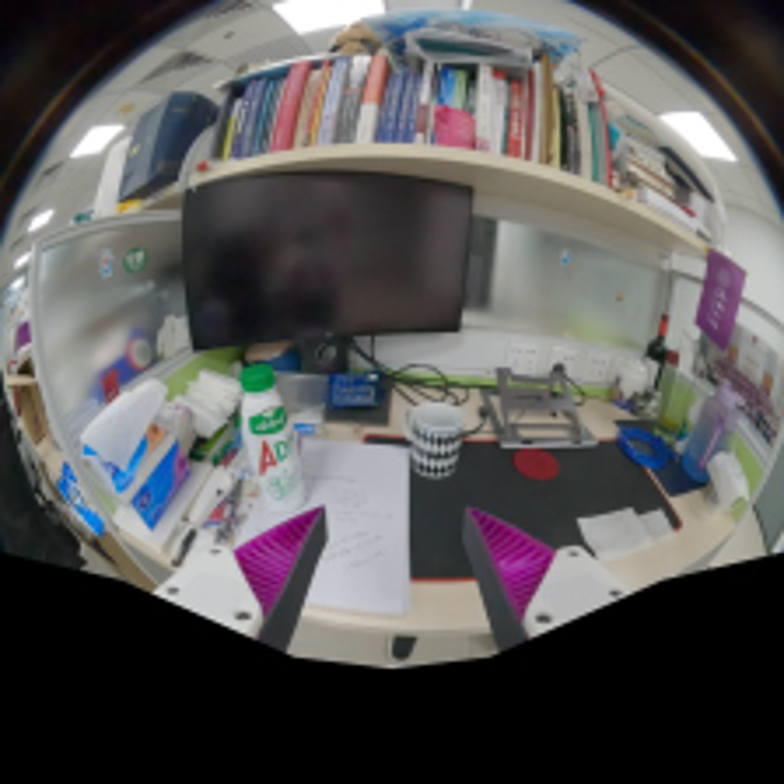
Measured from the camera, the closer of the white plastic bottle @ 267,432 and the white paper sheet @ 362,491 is the white plastic bottle.
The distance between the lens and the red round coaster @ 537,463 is 460mm.
